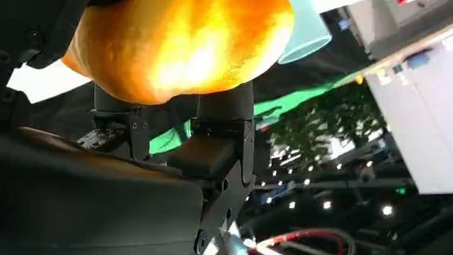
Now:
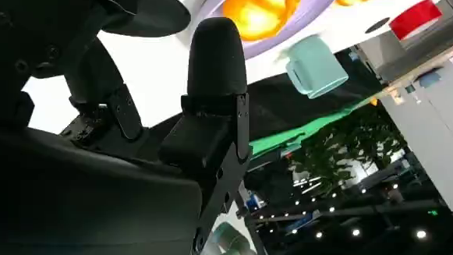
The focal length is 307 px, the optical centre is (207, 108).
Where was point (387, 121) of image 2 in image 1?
[370, 100]
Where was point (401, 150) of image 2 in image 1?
[380, 131]
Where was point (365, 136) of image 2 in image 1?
[346, 114]
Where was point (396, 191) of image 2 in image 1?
[369, 169]
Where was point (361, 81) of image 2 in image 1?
[348, 53]
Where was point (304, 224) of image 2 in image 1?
[279, 194]
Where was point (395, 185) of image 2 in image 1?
[369, 163]
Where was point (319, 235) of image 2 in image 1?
[292, 205]
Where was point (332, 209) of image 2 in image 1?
[307, 181]
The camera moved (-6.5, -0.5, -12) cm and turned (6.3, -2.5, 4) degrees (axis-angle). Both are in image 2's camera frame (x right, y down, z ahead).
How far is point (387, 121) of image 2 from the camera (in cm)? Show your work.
Match in image 1: (370, 100)
Lens distortion: small
Without the rotation = (370, 100) rotated by (-6.3, 2.5, -4) degrees = (388, 122)
Parallax in x = 388 − 387 = 1 px, too small to triangulate
Depth ≈ 348.6 cm
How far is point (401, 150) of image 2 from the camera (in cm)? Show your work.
Match in image 1: (380, 131)
Lens distortion: small
Without the rotation = (380, 131) rotated by (-6.3, 2.5, -4) degrees = (403, 153)
Parallax in y = 153 − 150 = 3 px, too small to triangulate
Depth ≈ 359.4 cm
